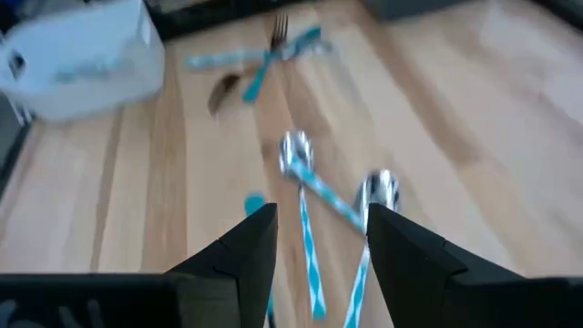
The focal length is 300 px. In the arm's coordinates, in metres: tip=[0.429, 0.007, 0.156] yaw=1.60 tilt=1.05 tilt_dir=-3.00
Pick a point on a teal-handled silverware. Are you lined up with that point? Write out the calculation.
Teal-handled silverware: pixel (308, 239)
Spot straight below the gripper: (348, 309)
Gap right in the picture ≈ -0.028 m
Gap up in the picture ≈ 0.057 m
Picture right, in the arm's axes = (cos(yaw), sin(yaw)) = (cos(1.60), sin(1.60)) = (-0.029, 1.000)
Picture up, in the arm's axes = (-sin(yaw), cos(yaw)) = (-1.000, -0.029)
Move = gap right × picture right + gap up × picture up = -0.028 × (-0.029, 1.000) + 0.057 × (-1.000, -0.029) = (-0.056, -0.030) m
New position = tip + move = (0.429, 0.007) + (-0.056, -0.030) = (0.373, -0.023) m
Length of the move = √((-0.056)² + (-0.030)²) = 0.064 m
Lined up (within 0.02 m)? 0.064 ≥ 0.02, so no
